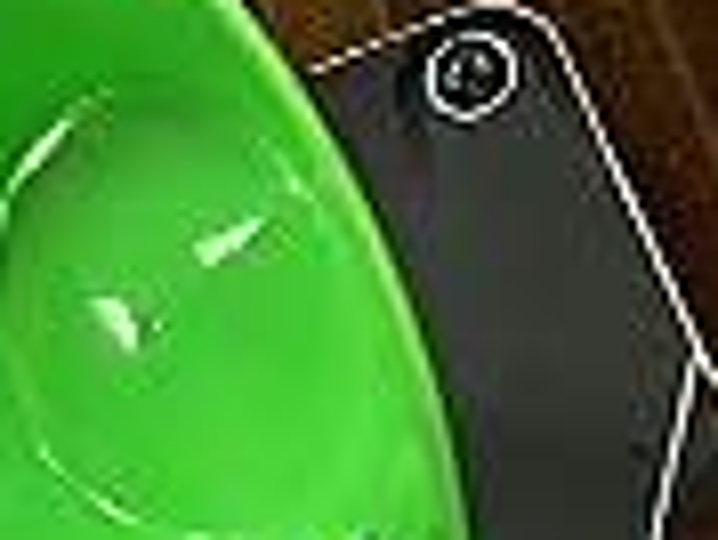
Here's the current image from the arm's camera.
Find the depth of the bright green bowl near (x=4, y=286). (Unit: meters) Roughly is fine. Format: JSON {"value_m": 0.18}
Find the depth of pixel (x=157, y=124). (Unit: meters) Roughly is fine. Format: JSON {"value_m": 0.16}
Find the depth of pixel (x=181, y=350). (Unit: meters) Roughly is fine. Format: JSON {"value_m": 0.17}
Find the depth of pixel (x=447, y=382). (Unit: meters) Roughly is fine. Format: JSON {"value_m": 0.47}
